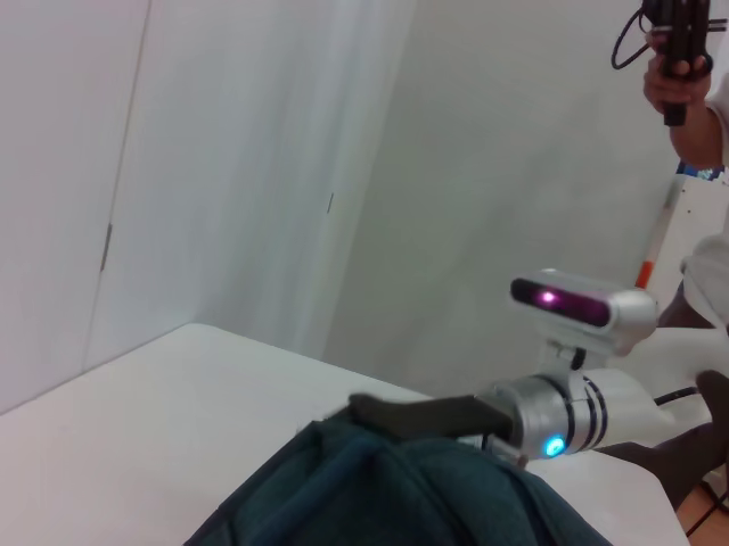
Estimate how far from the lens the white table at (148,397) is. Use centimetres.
65.2 cm.
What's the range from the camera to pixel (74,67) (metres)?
0.505 m.
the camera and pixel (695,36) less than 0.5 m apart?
No.
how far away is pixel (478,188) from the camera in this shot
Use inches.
66.8 in.
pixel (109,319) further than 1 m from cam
No.
